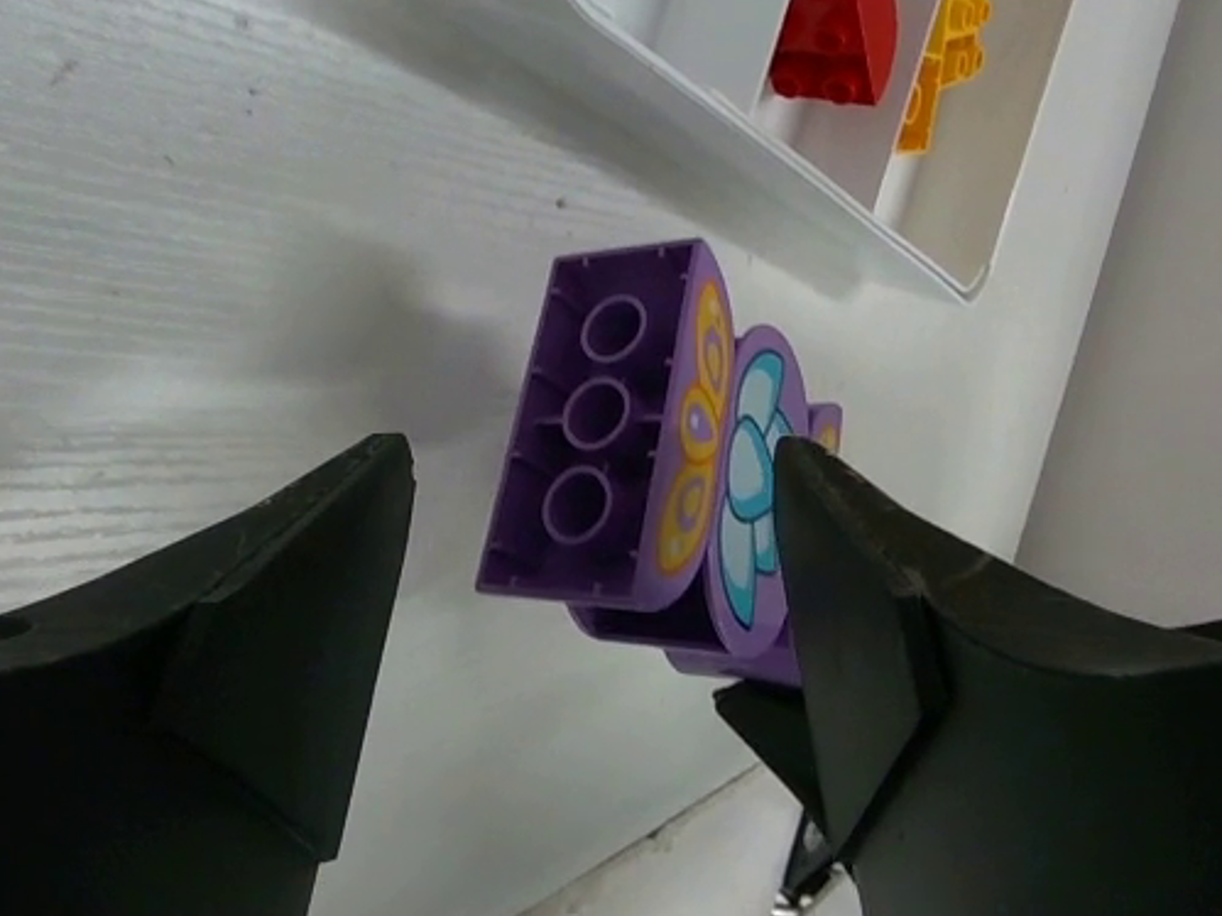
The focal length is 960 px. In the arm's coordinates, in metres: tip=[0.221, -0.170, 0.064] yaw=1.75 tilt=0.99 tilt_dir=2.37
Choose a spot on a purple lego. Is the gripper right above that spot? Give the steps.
Purple lego: at (633, 505)
Spot straight below the gripper: (591, 448)
Offset right in the image: about 0.001 m
Offset up in the image: about -0.008 m
Image right, in the arm's axes = (cos(yaw), sin(yaw)) = (cos(1.75), sin(1.75)) = (-0.178, 0.984)
Image up, in the arm's axes = (-sin(yaw), cos(yaw)) = (-0.984, -0.178)
Move = offset right * image right + offset up * image up = 0.001 * (-0.178, 0.984) + (-0.008) * (-0.984, -0.178) = (0.008, 0.002) m
Goal = tip + move = (0.221, -0.170) + (0.008, 0.002) = (0.229, -0.168) m
Length of the move = sqrt(0.008^2 + 0.002^2) = 0.008 m
Lined up (within 0.02 m)? 0.008 < 0.02, so yes
